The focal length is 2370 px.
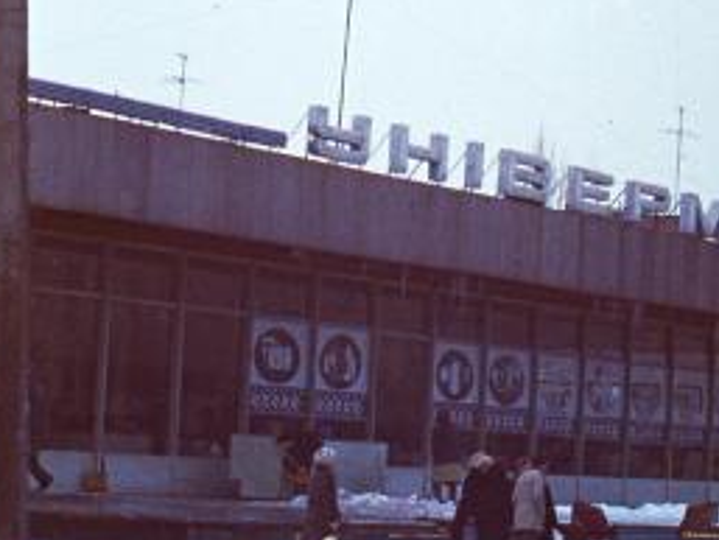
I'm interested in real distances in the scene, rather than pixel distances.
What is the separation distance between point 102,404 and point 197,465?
2629 mm

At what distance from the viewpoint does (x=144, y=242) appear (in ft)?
140

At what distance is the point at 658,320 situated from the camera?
55.6m

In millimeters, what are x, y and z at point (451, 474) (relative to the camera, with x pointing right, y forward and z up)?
(1797, 46075, -3976)

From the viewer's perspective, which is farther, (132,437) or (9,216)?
(132,437)

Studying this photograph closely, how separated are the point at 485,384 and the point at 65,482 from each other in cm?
1241

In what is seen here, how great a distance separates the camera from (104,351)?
41.8 m

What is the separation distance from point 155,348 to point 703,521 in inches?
414

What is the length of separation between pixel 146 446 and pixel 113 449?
0.92 metres

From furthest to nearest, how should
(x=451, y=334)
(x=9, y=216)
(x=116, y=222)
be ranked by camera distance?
1. (x=451, y=334)
2. (x=116, y=222)
3. (x=9, y=216)

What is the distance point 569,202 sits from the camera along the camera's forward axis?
165 feet

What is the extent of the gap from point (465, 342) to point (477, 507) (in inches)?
731

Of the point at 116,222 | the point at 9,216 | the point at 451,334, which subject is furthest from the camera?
the point at 451,334

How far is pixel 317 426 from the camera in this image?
4579 centimetres

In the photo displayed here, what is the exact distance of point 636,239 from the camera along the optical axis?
52228mm

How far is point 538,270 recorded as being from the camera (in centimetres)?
4926

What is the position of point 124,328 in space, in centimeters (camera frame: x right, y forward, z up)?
(-421, 4240, -105)

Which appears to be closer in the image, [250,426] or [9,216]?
[9,216]

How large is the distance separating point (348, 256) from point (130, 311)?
15.7ft

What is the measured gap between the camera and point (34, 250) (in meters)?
40.5

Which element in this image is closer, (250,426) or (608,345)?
(250,426)

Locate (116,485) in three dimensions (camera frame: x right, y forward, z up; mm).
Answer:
(-4275, 41564, -3784)

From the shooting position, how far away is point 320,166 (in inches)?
1717
